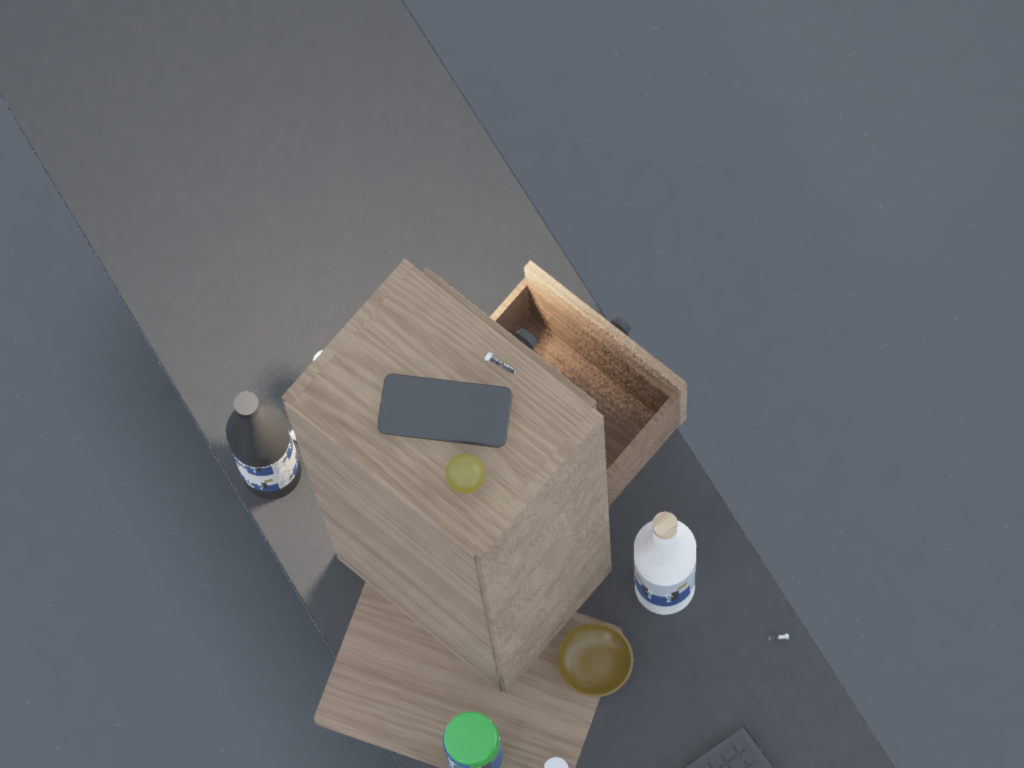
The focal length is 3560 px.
Distance between the phone located at (444, 410) and the spot at pixel (982, 95) please
Roughly is fine. Answer in a sentence. -> I'd say 2.0 m.
Estimate how far from the lens the jar located at (472, 742) is. Roughly is fine. Tell me briefly. -> Roughly 4.3 m.
Need depth of the bottle located at (664, 564) from the camera. Roughly is fine. Answer in a sentence. -> I'd say 4.3 m.
The spot at pixel (982, 95) vs the phone located at (444, 410): how much deeper into the scene is the first? Roughly is fine. Tell me briefly. -> Roughly 1.8 m.
Please determine how far apart the bowl located at (595, 659) and the jar located at (472, 742) are. Roughly is fine. Tell me briefly. -> approx 0.2 m
Could you work out the distance between the spot at pixel (218, 494) and the bottle located at (664, 564)? Roughly is fine. Tell me briefly. -> roughly 1.4 m
How much distance separates the camera from the bowl located at (595, 659)? Roughly is fine. Tell me briefly. -> Depth: 4.5 m.
What depth would a depth sensor at the camera report for the spot at pixel (501, 749)? Roughly is fine. Answer in a sentence. -> The camera is 4.4 m from the spot at pixel (501, 749).
